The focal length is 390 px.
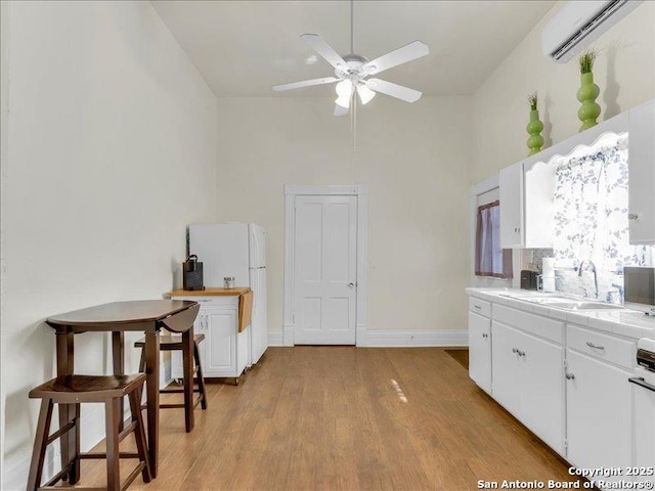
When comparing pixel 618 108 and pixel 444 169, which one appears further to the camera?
pixel 444 169

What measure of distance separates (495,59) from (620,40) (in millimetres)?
1842

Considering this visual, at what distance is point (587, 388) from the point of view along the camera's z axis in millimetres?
2000

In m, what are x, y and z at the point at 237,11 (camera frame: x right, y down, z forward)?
(-0.78, -2.05, 3.39)

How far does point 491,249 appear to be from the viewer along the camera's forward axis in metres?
4.53

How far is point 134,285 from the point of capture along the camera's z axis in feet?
9.99

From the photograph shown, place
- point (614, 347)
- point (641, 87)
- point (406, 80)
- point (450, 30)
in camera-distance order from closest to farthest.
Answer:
point (614, 347) → point (641, 87) → point (450, 30) → point (406, 80)

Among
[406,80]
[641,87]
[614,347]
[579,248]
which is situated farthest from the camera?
[406,80]

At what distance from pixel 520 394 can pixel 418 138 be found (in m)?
3.55

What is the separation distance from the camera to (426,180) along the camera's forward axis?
17.1ft

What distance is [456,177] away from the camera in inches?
205

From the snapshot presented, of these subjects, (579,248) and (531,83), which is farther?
(531,83)

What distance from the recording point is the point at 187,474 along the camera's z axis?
7.18 ft

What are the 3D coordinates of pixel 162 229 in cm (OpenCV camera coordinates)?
(-151, -15, 354)

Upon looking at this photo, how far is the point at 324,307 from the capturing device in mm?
5164

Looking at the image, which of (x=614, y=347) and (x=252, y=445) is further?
(x=252, y=445)

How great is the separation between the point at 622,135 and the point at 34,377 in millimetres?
3500

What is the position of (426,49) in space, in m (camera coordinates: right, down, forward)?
(0.63, -1.25, 2.46)

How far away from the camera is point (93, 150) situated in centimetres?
252

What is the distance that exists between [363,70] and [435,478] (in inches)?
106

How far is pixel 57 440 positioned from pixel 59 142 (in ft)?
5.52

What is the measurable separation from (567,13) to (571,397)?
2.13 m

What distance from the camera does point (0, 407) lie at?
58 cm
